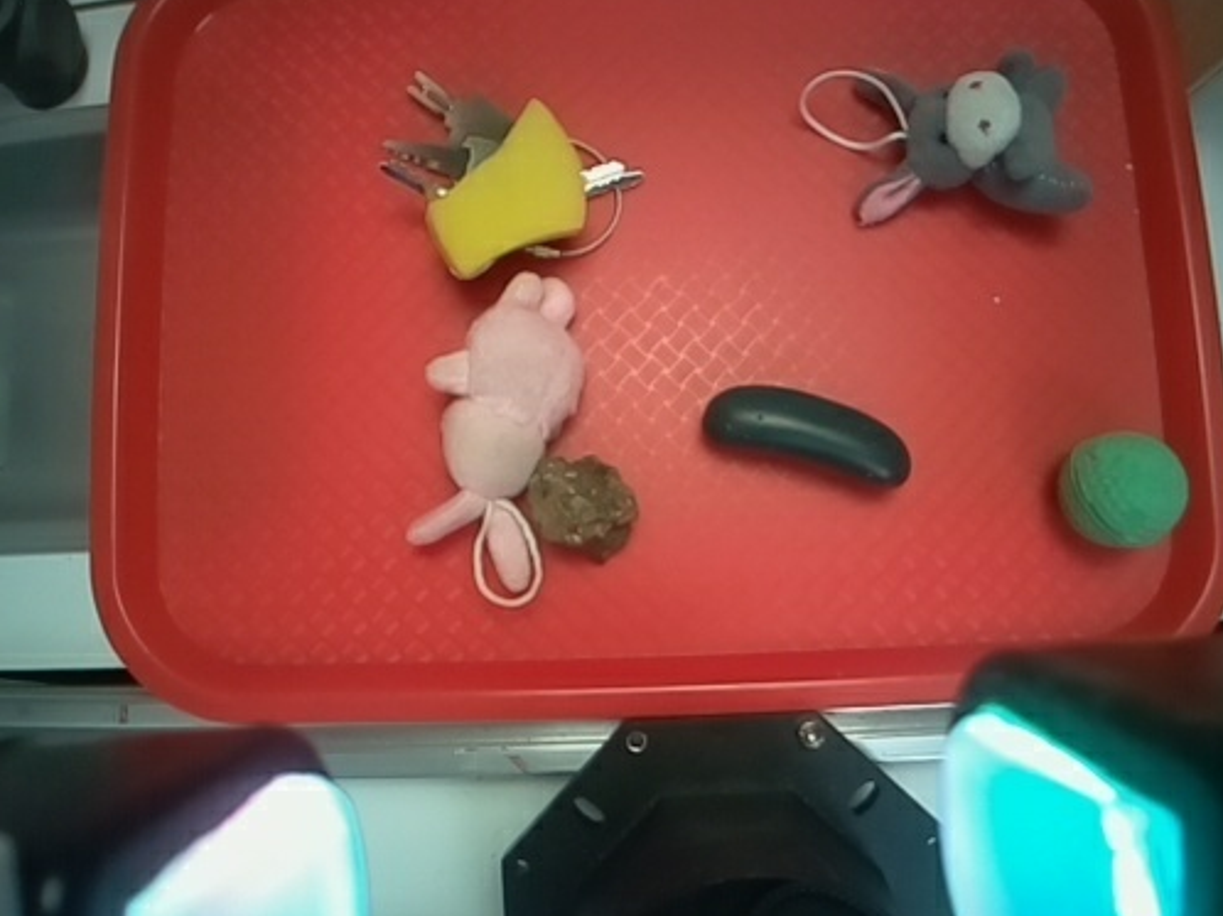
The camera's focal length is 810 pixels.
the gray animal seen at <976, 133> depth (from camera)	11.3 inches
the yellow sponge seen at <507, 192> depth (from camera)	11.0 inches
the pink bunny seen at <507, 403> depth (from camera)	10.8 inches
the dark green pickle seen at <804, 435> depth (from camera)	11.2 inches
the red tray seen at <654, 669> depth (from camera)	11.3 inches
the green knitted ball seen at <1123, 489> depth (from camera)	10.9 inches
